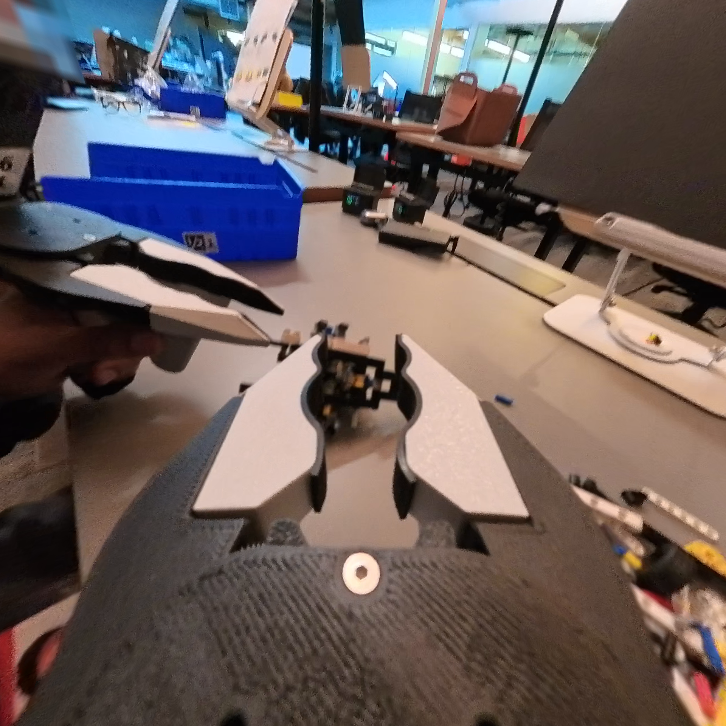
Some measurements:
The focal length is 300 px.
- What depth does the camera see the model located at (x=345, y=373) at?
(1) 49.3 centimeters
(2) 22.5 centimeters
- (2)
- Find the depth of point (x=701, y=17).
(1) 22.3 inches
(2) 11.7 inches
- (2)
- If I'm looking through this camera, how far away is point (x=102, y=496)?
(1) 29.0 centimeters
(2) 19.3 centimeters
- (2)
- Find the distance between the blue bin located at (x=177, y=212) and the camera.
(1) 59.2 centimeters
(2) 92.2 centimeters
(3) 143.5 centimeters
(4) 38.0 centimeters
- (4)
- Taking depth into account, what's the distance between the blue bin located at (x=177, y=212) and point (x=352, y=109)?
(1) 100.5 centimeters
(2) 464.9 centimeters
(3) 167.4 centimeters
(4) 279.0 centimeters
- (4)
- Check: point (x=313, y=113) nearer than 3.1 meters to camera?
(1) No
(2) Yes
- (2)
